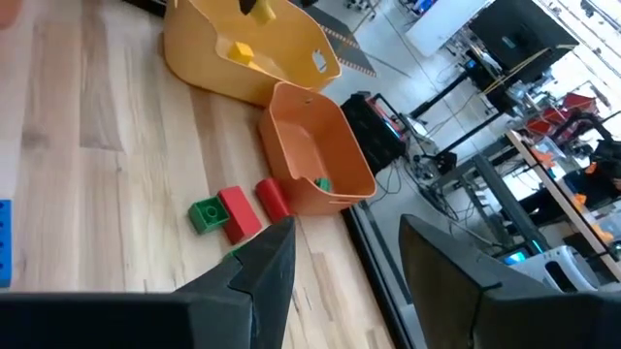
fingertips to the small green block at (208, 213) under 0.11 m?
No.
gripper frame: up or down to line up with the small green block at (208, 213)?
down
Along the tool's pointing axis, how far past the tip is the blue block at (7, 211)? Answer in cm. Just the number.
11.9
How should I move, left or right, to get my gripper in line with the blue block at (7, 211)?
left
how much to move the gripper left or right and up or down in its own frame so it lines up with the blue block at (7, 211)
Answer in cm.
left by 25.1, down by 5.5
